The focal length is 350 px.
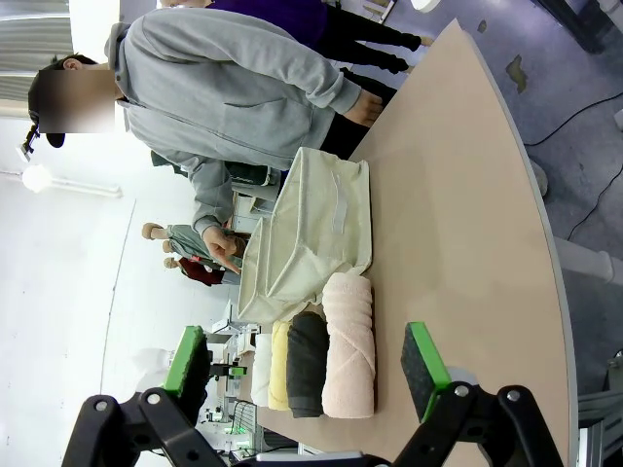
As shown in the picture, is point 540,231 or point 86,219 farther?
point 86,219

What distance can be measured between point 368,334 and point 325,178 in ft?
0.883

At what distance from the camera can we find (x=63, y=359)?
3.592 meters

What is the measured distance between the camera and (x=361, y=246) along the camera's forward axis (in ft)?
1.877

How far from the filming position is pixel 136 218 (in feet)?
15.393

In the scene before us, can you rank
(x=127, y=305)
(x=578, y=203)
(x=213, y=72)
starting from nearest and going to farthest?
(x=213, y=72), (x=578, y=203), (x=127, y=305)

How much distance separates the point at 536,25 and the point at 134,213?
17.271ft

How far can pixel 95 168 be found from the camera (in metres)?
4.026

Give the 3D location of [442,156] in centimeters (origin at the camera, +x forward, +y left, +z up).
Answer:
(44.0, -17.3, 11.3)

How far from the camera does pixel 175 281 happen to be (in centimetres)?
465.4

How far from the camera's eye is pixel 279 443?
1.816 metres

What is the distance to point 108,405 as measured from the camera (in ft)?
0.267

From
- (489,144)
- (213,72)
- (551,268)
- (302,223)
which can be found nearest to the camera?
(551,268)

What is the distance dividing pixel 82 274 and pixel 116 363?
127.7 centimetres

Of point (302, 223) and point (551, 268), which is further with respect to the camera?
point (302, 223)

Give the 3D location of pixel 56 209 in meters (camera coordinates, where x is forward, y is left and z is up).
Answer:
(4.163, 3.697, 0.448)

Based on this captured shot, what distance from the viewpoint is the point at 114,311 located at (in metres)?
4.139

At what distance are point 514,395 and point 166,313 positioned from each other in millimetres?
4923

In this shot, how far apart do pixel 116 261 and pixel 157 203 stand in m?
1.050

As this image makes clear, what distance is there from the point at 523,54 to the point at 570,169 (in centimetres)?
60.8

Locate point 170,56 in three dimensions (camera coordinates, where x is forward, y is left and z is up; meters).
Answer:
(0.618, 0.291, 0.378)

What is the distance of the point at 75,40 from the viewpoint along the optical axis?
2.133 m

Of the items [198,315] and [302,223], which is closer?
[302,223]
